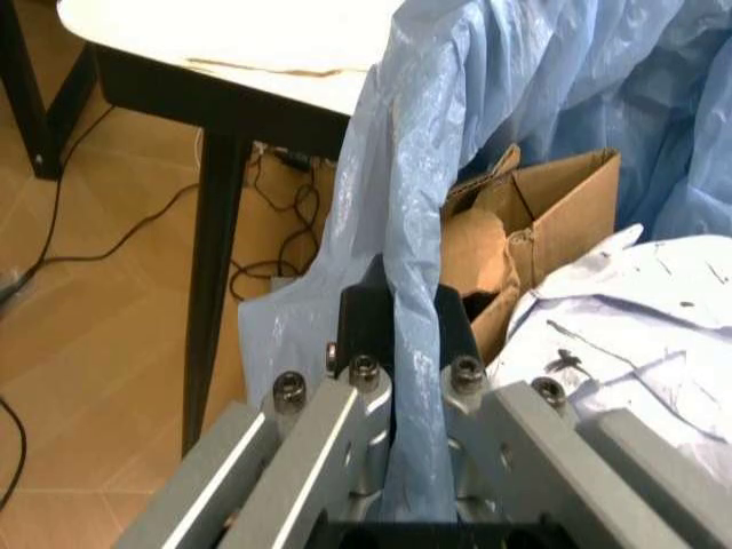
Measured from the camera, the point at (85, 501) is 74 centimetres away.
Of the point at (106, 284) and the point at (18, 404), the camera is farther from the point at (106, 284).
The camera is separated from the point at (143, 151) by 124 centimetres.
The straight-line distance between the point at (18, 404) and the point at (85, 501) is 23 centimetres.
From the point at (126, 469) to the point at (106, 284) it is 39 centimetres.
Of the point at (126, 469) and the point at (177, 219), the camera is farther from the point at (177, 219).
